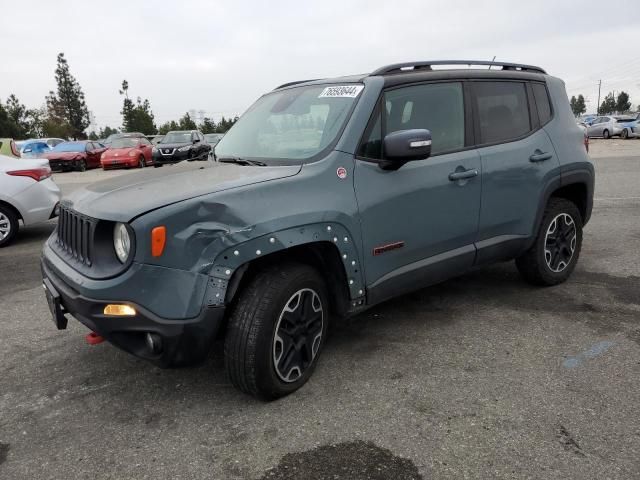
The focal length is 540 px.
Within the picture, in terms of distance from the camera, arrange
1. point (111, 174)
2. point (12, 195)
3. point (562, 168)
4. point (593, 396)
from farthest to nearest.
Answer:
point (111, 174)
point (12, 195)
point (562, 168)
point (593, 396)

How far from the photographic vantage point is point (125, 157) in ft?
71.7

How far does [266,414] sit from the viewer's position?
2855 millimetres

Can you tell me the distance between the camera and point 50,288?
3.11m

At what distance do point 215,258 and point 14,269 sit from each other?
470cm

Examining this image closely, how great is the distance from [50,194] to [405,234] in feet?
20.1

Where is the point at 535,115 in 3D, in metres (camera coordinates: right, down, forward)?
(1.75, -1.01, 4.39)

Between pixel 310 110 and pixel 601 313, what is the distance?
8.66 feet

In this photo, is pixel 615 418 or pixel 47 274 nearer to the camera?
pixel 615 418

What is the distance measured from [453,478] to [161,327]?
1.47 meters

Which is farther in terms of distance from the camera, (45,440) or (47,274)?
(47,274)

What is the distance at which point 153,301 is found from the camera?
2.54 meters

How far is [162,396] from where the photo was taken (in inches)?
122

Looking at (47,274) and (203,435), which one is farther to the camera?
(47,274)

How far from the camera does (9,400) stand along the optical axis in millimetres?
3129

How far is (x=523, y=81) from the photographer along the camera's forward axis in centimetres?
439

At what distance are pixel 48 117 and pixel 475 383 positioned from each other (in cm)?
7732

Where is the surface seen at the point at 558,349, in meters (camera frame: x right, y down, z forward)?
(1.53, 0.70, 3.48)

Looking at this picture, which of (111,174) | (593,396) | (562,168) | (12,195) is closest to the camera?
(593,396)

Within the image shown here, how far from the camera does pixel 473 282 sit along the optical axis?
4.96 metres

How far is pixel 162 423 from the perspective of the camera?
2818 millimetres

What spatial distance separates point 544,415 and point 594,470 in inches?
17.0

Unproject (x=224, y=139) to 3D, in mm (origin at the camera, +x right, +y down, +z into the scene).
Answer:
(-731, -769, 4137)
